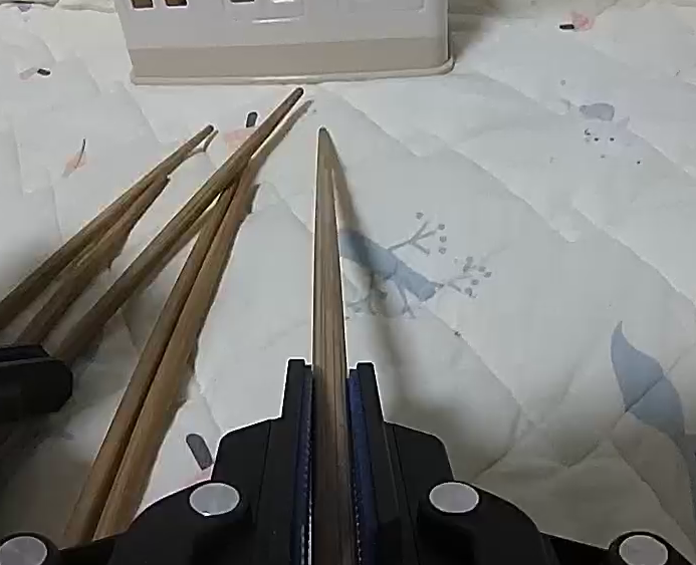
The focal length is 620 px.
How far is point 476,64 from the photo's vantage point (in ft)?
1.07

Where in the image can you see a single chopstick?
[329,247]

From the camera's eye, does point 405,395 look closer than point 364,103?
Yes

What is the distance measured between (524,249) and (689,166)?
10.3 cm

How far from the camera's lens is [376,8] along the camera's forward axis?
295 millimetres

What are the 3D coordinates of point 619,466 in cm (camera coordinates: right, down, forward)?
(7.6, 5.3, 15.7)

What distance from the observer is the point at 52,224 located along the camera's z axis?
25.6 cm

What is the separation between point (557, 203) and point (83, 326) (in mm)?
187

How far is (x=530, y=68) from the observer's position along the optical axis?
31.8cm

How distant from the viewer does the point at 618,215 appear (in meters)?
0.23

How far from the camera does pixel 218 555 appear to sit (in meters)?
0.07

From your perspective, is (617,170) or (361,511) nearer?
(361,511)

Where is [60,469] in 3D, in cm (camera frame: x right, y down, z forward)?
(-8.7, 5.9, 17.0)

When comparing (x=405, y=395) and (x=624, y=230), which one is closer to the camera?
(x=405, y=395)

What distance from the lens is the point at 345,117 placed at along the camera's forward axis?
0.29 metres

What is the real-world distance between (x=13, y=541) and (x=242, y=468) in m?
0.04

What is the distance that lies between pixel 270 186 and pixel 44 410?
0.13m

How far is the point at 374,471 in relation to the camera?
0.09 meters
